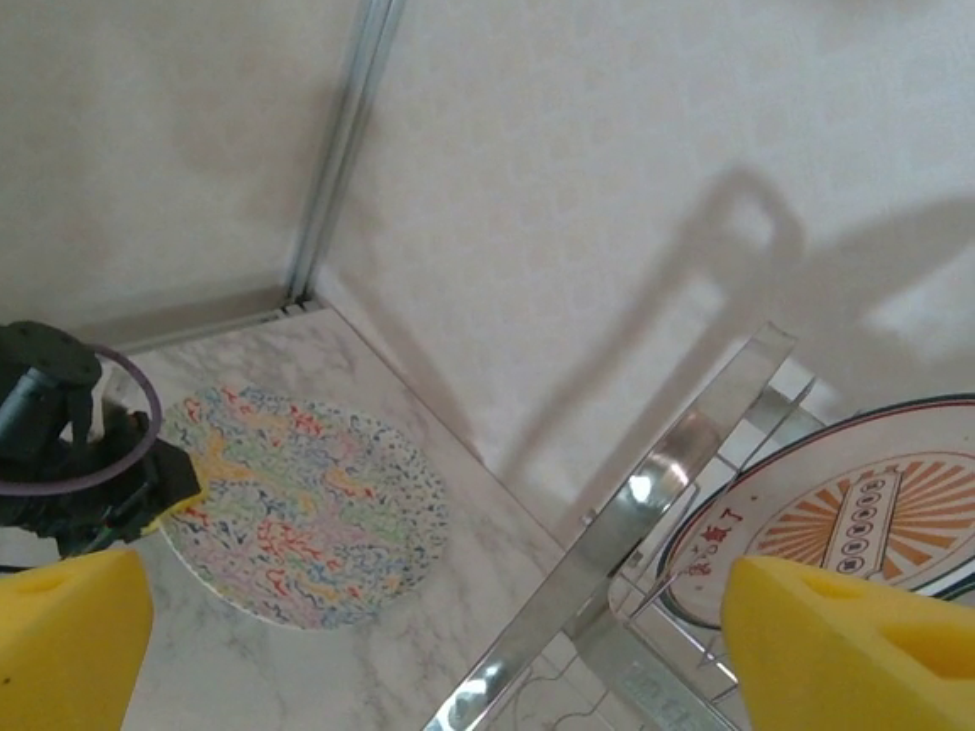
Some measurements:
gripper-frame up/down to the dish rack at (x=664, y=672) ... Down: 5 inches
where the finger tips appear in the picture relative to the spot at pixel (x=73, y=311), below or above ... Below
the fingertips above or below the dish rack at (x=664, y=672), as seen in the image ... Above
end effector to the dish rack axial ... 4 inches
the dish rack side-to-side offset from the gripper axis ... Right: 3 inches
